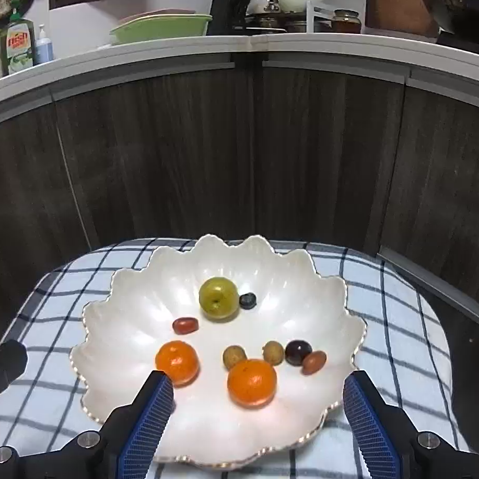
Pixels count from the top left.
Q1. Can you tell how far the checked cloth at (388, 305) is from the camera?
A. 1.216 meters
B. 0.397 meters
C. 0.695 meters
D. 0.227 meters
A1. B

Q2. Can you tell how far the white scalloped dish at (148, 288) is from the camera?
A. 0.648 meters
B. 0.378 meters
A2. B

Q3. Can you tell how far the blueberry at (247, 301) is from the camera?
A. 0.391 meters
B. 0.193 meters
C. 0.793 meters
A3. A

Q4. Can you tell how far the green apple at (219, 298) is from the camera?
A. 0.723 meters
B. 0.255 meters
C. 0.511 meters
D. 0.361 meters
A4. D

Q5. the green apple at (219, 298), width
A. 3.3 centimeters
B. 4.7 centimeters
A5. B

